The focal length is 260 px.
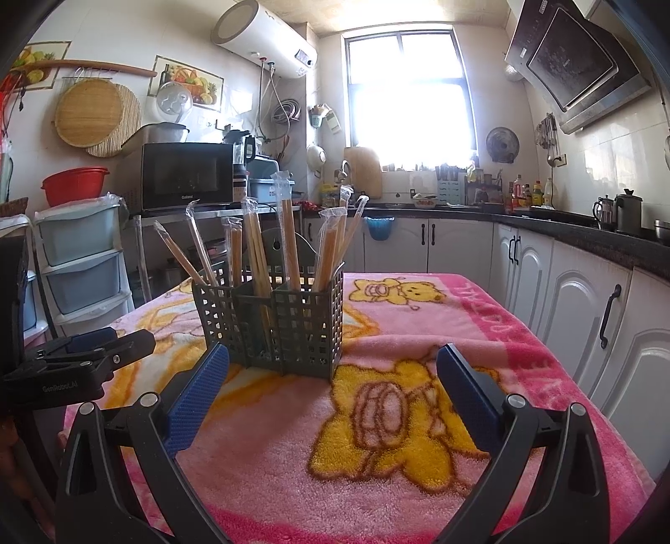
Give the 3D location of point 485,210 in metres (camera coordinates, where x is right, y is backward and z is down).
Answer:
(1.019, -1.465, -0.432)

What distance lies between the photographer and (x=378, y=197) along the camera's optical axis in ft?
6.78

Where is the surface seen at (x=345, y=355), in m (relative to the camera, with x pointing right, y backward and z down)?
(0.017, -0.323, 0.104)

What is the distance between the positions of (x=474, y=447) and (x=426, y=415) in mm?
61

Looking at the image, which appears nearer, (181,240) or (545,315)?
(545,315)

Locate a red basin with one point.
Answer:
[73, 184]

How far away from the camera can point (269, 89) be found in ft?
5.18

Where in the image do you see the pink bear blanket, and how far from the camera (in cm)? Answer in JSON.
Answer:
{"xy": [398, 440], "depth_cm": 18.2}

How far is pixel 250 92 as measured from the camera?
1535 millimetres

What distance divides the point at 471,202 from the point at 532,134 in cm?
90.5

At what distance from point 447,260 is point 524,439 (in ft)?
5.12

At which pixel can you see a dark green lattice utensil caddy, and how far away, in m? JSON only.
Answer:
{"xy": [272, 322], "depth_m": 0.268}

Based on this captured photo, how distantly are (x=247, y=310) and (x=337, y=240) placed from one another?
0.14 meters

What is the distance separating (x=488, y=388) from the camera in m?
0.07

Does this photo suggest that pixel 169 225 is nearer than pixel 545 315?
No

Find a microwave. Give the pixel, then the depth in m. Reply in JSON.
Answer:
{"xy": [186, 176], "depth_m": 0.817}

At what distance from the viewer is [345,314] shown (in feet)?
1.47

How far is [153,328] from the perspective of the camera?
1.272 feet

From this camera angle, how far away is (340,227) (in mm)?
205

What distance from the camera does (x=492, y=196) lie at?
1.60m

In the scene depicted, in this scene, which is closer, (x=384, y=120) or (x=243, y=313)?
(x=243, y=313)
